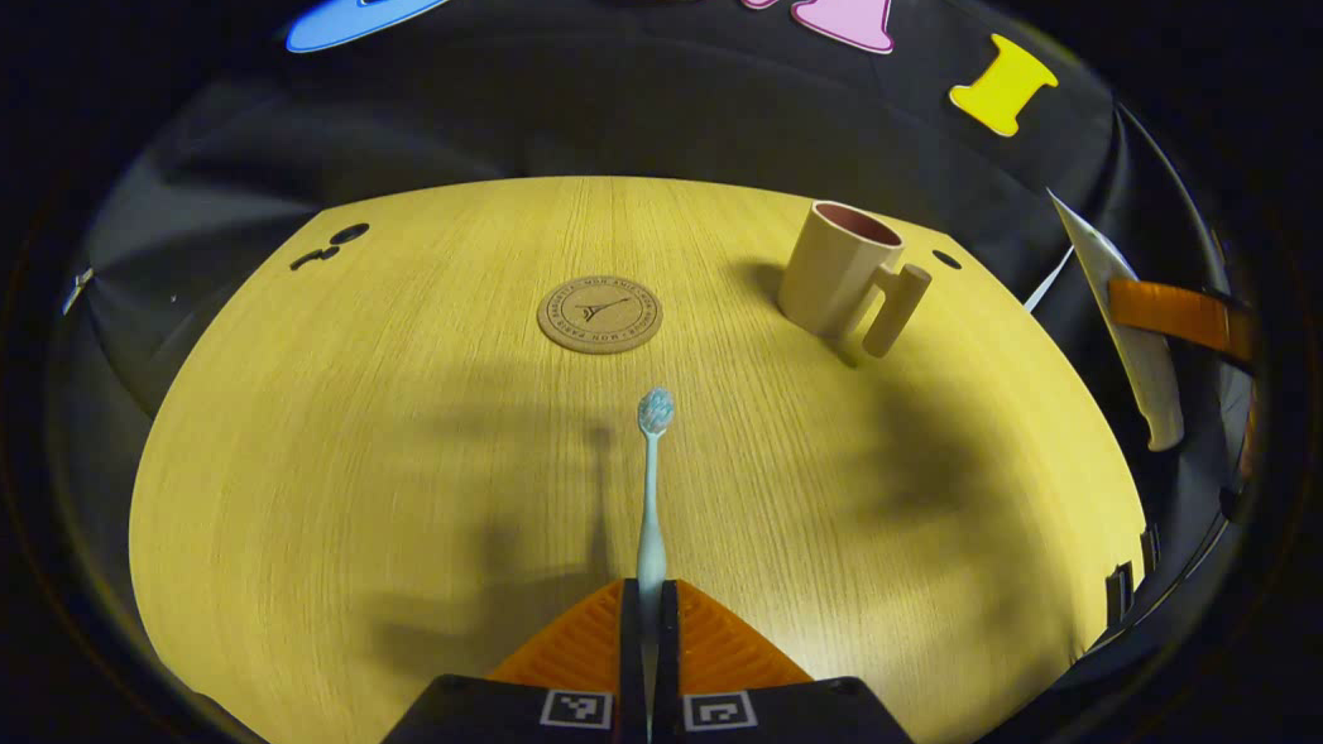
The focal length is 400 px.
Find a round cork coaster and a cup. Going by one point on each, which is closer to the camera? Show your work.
Round cork coaster: pixel (602, 308), depth ≈ 27.7 cm
Cup: pixel (843, 270), depth ≈ 23.5 cm
Compare the depths: 23.5 < 27.7
Answer: cup
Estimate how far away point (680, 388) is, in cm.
24.0
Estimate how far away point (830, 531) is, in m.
0.191
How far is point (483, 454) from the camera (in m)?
0.199
